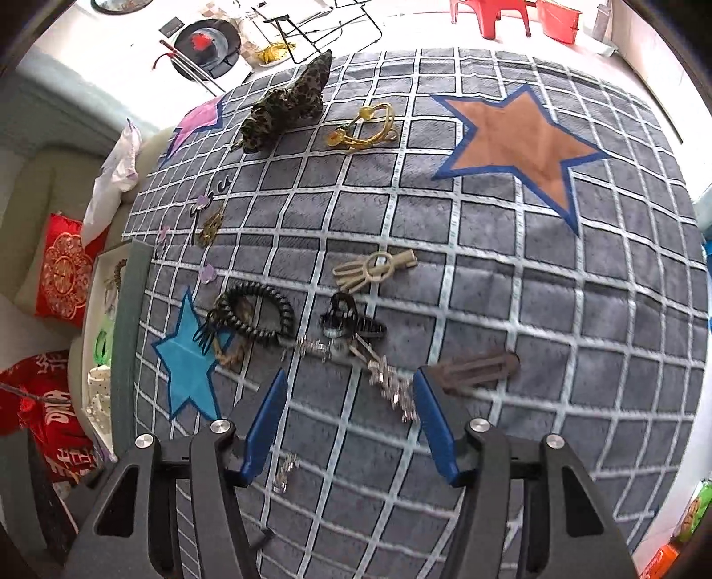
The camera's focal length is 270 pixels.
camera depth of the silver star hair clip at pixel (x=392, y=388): 15 centimetres
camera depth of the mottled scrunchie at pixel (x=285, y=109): 20 centimetres
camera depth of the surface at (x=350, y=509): 14 centimetres
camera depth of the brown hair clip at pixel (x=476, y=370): 13 centimetres
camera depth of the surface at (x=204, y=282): 23 centimetres
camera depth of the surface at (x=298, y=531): 15 centimetres
